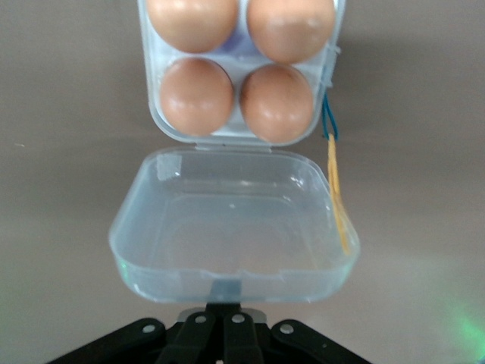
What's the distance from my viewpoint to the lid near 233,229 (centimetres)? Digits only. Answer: 21
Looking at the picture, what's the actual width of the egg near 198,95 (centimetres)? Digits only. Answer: 4
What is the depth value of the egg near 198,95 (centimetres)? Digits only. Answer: 15
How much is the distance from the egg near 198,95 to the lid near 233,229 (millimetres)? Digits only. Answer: 96
